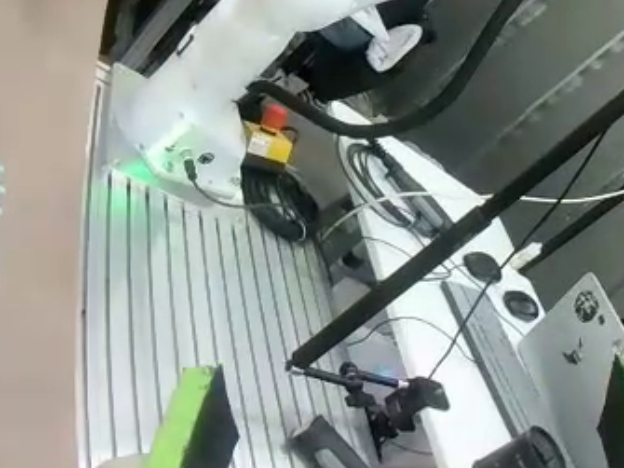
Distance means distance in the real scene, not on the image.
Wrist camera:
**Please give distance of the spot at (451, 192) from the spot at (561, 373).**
I get 0.517 m.

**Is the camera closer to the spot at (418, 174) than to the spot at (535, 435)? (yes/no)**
no

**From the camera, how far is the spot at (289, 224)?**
Estimated at 1.086 m.

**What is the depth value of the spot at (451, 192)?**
It's roughly 1.456 m from the lens.

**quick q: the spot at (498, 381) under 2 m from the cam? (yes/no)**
yes

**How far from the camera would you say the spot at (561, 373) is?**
Looks like 1.079 m.

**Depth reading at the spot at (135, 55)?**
Looks like 2.138 m.

